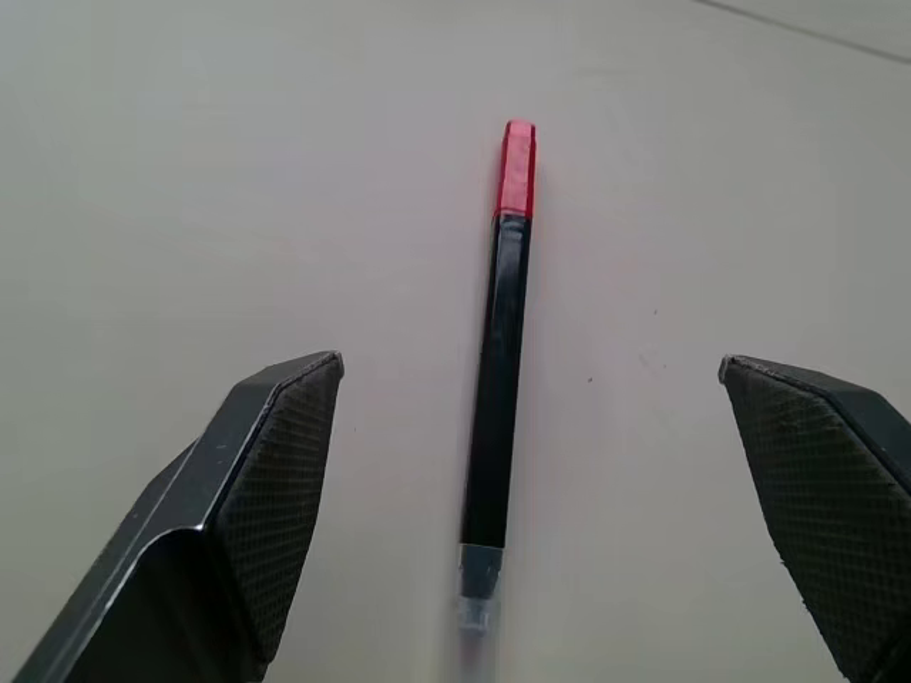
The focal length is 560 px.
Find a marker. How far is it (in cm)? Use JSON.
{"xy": [494, 397], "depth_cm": 14.5}
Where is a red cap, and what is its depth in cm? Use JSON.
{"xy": [518, 168], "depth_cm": 17.2}
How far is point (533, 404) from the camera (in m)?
0.15
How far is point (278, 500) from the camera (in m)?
0.07
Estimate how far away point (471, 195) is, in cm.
17.9
